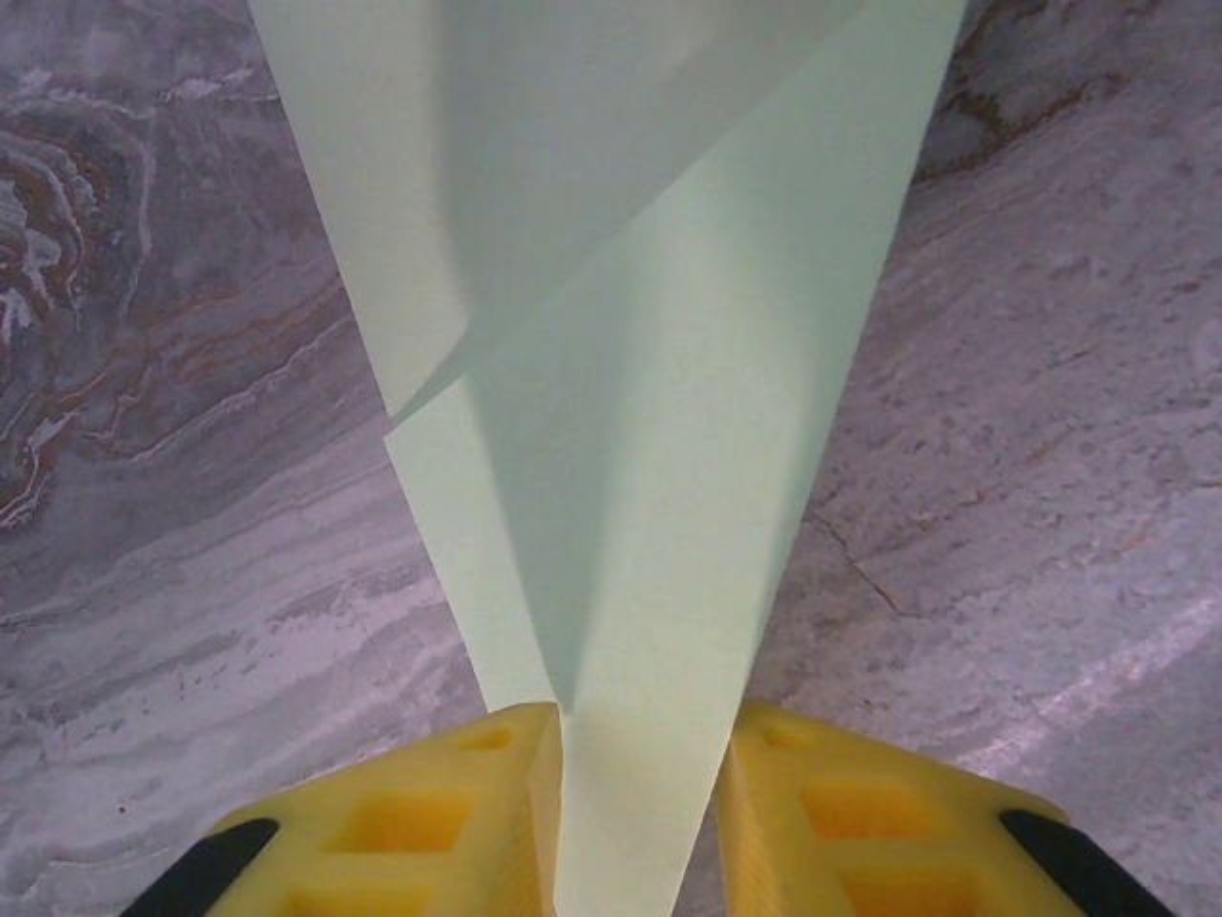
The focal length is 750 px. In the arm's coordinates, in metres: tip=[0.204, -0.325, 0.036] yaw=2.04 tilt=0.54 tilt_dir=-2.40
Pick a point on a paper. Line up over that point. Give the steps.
Paper: at (604, 467)
Where the gripper would land: (647, 711)
Gap right in the picture ≈ -0.007 m
Gap up in the picture ≈ 0.035 m
Picture right, in the arm's axes = (cos(yaw), sin(yaw)) = (cos(2.04), sin(2.04)) = (-0.452, 0.892)
Picture up, in the arm's axes = (-sin(yaw), cos(yaw)) = (-0.892, -0.452)
Move = gap right × picture right + gap up × picture up = -0.007 × (-0.452, 0.892) + 0.035 × (-0.892, -0.452) = (-0.028, -0.022) m
Target = tip + move = (0.204, -0.325) + (-0.028, -0.022) = (0.176, -0.347) m
Length of the move = √((-0.028)² + (-0.022)²) = 0.036 m
Lined up before the move (within 0.02 m)? 0.036 ≥ 0.02, so no
